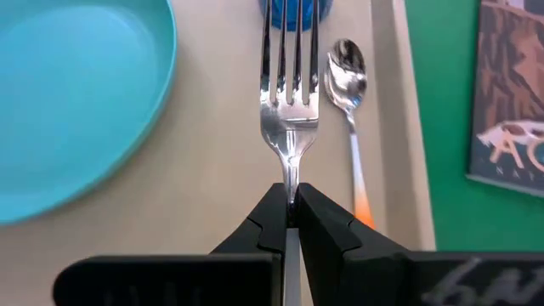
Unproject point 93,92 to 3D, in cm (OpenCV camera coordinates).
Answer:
(-15.6, -5.3, 23.9)

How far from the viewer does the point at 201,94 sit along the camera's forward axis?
233 millimetres

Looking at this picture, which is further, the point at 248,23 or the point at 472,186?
the point at 248,23

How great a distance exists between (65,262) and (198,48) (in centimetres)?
19.9

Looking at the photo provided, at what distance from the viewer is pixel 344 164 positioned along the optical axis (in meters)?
0.211

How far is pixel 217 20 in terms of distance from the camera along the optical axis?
25.5 cm

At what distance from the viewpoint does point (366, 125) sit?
0.219 metres

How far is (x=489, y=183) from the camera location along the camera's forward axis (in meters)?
0.199

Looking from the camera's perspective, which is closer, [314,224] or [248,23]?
[314,224]

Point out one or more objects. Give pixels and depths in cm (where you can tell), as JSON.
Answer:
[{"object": "spoon", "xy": [355, 145], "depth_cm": 20.7}, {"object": "cup", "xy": [292, 10]}, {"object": "tray", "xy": [204, 170], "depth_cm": 21.5}, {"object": "fork", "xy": [290, 124], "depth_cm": 10.8}]

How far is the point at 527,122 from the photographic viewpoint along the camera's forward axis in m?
0.209

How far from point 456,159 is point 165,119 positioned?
230 millimetres

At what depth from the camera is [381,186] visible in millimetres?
204

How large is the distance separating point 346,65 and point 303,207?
0.169 metres

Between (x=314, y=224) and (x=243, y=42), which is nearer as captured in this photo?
(x=314, y=224)

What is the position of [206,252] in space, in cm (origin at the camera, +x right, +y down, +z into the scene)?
(-4.7, 7.2, 19.7)

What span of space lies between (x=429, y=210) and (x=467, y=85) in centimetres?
11.9

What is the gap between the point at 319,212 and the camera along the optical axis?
79mm
